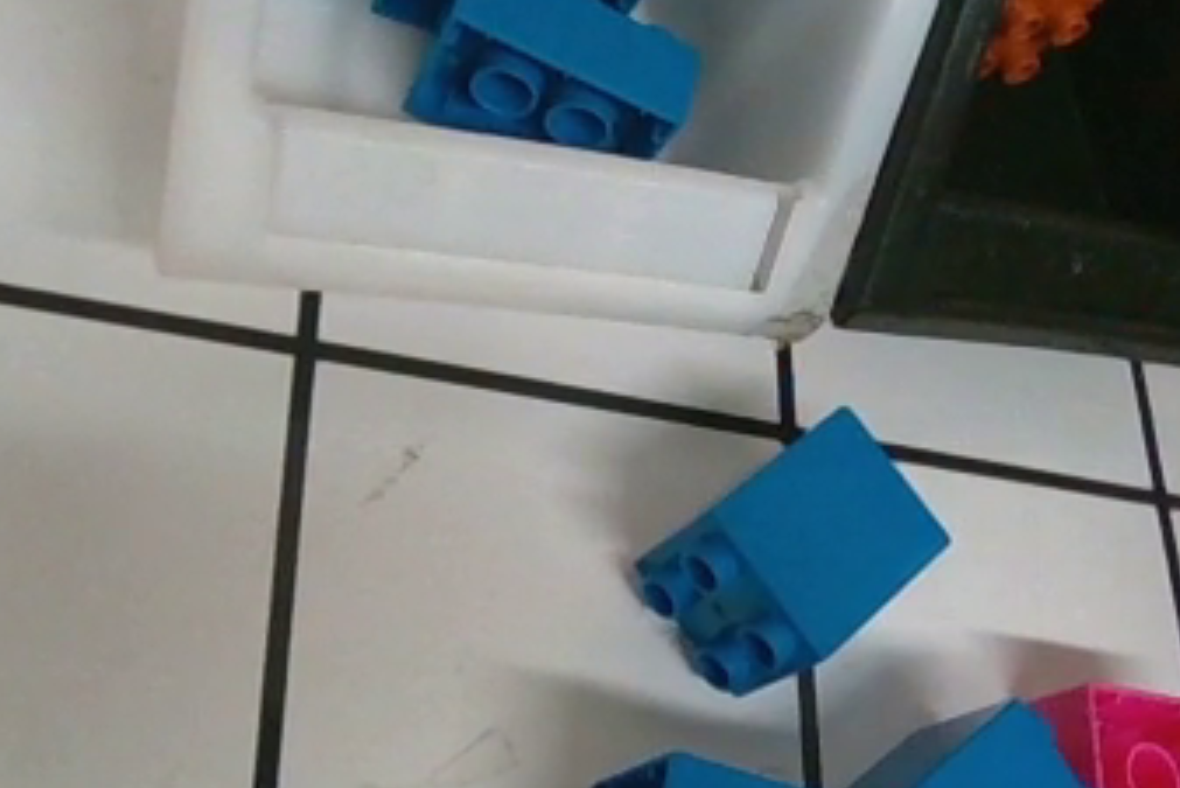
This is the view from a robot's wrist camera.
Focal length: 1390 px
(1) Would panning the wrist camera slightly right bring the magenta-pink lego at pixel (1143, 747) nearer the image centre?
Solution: yes
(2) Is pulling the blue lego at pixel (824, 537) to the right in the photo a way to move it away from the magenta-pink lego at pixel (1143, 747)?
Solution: no
